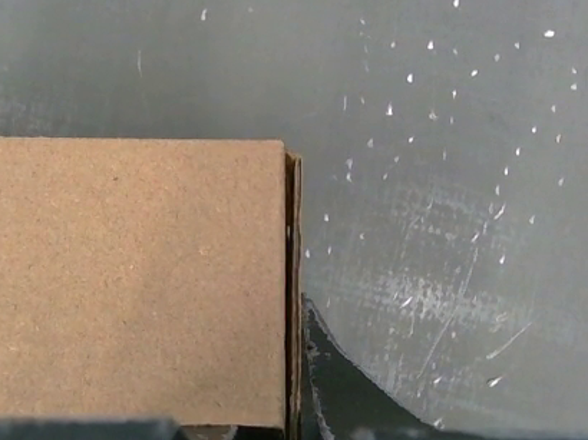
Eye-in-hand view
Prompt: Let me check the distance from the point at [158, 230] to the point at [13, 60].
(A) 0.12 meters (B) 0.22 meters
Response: (A)

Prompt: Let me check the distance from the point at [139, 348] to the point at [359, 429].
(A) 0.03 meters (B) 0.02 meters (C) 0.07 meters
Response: (A)

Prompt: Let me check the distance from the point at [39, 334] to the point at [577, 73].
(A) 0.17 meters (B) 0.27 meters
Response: (A)

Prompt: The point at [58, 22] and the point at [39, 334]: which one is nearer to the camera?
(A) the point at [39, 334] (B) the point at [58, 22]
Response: (A)

